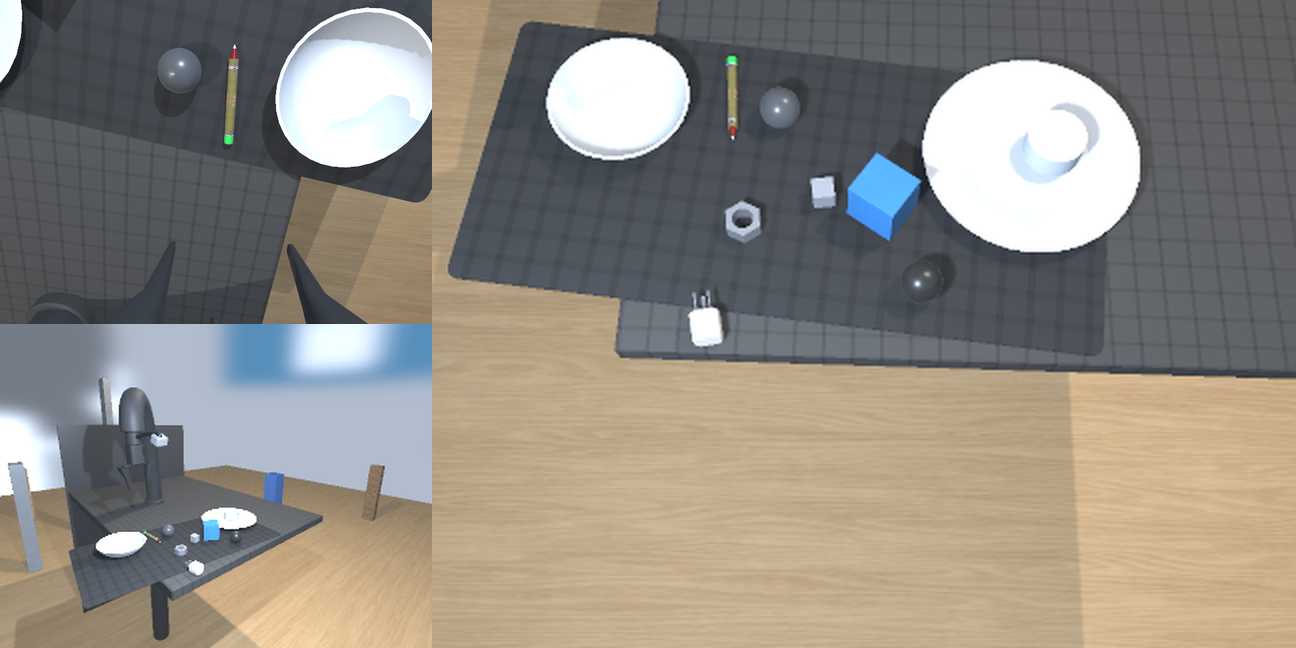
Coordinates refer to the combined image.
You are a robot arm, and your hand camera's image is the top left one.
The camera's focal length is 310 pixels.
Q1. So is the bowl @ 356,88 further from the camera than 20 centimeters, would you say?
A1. yes

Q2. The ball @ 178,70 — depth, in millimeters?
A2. roughly 267 millimeters

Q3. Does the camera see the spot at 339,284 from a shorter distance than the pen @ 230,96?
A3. no

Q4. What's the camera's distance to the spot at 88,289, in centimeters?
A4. roughly 42.7 centimeters

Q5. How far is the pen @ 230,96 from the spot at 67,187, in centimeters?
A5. roughly 21.9 centimeters

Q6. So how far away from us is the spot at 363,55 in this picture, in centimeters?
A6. roughly 28.8 centimeters

